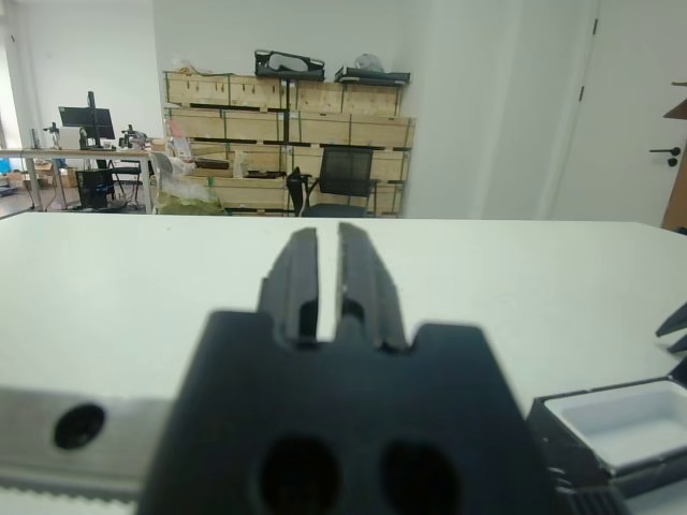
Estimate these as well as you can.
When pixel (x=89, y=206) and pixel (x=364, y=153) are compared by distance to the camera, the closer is pixel (x=364, y=153).
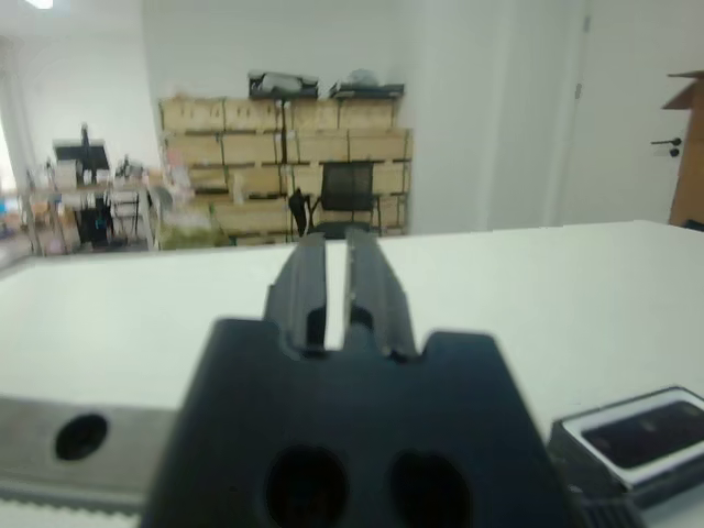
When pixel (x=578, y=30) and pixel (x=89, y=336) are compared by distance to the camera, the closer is pixel (x=89, y=336).
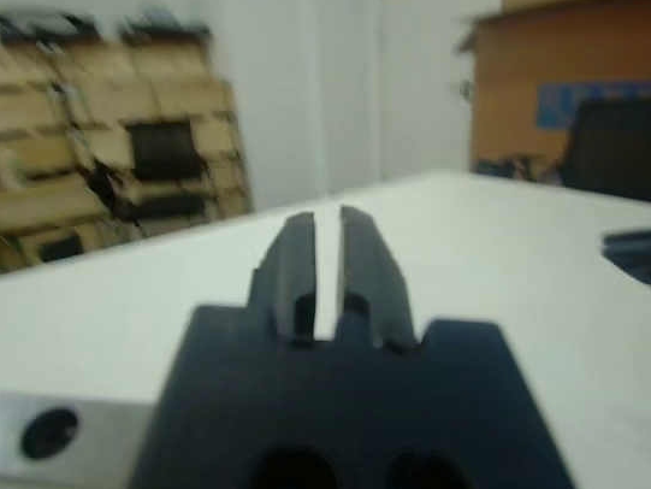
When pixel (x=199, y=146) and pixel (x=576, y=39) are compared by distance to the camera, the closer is pixel (x=576, y=39).
